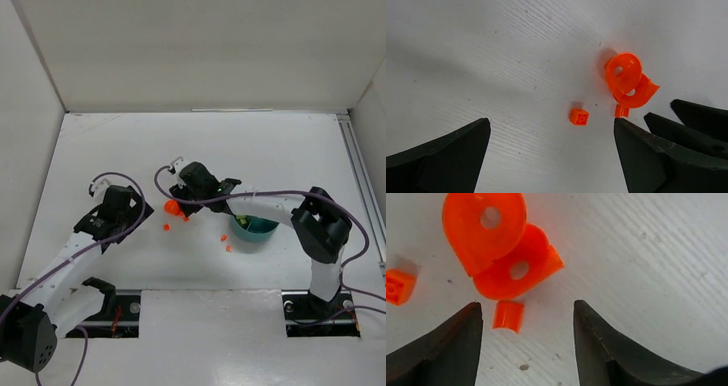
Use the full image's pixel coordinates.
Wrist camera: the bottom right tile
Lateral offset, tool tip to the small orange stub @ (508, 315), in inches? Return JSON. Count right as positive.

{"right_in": -0.5}

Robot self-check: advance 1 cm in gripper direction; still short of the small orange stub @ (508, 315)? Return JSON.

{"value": true}

